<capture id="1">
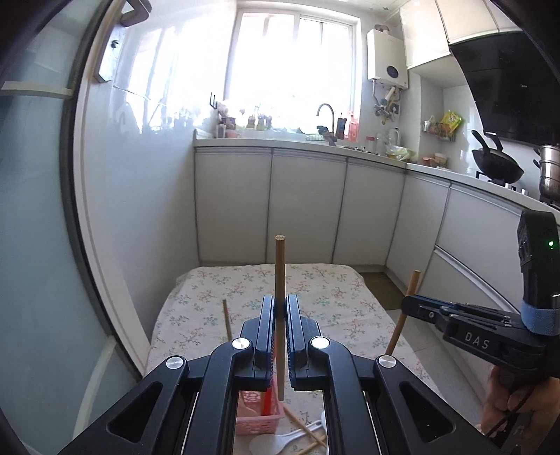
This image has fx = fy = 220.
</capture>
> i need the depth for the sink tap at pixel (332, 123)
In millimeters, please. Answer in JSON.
{"answer_mm": 1347}
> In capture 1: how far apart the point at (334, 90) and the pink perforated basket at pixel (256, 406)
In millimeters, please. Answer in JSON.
{"answer_mm": 2044}
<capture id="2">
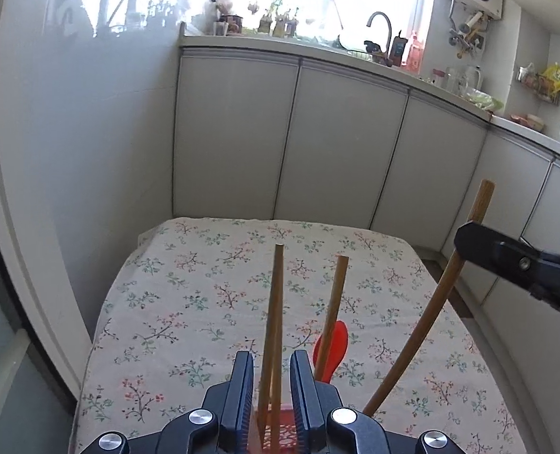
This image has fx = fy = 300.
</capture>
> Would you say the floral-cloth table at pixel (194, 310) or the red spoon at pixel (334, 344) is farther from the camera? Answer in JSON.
{"answer": "floral-cloth table"}
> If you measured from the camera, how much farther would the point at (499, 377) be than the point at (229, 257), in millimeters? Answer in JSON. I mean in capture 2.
{"answer_mm": 209}
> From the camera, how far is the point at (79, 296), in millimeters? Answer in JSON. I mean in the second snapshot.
{"answer_mm": 470}
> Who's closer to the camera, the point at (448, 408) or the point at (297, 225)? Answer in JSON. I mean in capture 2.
{"answer": "point at (448, 408)"}
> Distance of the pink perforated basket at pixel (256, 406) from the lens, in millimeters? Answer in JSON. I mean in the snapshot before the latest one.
{"answer_mm": 300}
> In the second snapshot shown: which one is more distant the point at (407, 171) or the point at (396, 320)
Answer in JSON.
{"answer": "point at (407, 171)"}
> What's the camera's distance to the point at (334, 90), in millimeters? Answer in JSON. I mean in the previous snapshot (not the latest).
{"answer_mm": 1460}
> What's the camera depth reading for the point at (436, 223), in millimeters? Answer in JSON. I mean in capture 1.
{"answer_mm": 874}
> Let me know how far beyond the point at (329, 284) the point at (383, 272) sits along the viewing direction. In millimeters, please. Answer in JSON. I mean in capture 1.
{"answer_mm": 722}
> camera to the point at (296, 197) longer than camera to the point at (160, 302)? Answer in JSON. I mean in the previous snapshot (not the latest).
{"answer": true}
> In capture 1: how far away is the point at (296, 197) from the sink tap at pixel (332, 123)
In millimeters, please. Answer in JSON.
{"answer_mm": 717}
